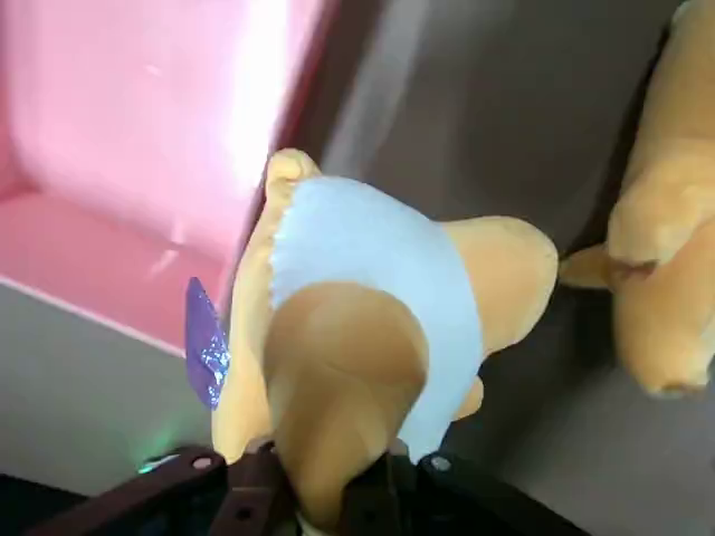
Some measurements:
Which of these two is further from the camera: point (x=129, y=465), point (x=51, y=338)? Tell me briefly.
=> Point (x=129, y=465) is farther.
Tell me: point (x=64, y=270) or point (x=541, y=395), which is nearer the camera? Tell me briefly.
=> Closer: point (x=64, y=270)
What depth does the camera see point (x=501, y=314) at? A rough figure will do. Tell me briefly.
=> Approximately 159 mm.
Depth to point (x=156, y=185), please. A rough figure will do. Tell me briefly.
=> 365 mm, roughly.
